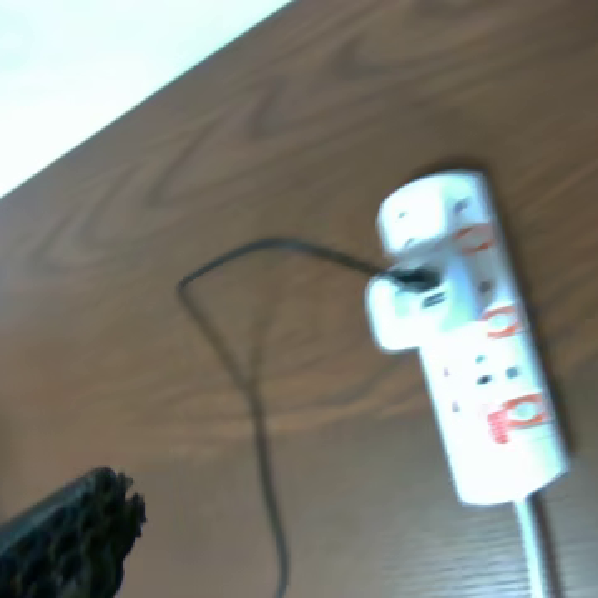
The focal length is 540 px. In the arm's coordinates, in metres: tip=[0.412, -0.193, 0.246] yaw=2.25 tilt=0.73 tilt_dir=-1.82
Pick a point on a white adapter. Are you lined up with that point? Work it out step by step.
White adapter: at (460, 321)
Going straight down, the gripper lands at: (586, 407)
Offset right in the image: about -0.057 m
Offset up in the image: about 0.050 m
Image right, in the arm's axes = (cos(yaw), sin(yaw)) = (cos(2.25), sin(2.25)) = (-0.628, 0.778)
Image up, in the arm's axes = (-sin(yaw), cos(yaw)) = (-0.778, -0.628)
Move = offset right * image right + offset up * image up = -0.057 * (-0.628, 0.778) + 0.050 * (-0.778, -0.628) = (-0.003, -0.076) m
Target = tip + move = (0.412, -0.193) + (-0.003, -0.076) = (0.409, -0.269) m
Length of the move = sqrt((-0.003)^2 + (-0.076)^2) = 0.076 m
Lined up (within 0.02 m)? 0.076 >= 0.02, so no
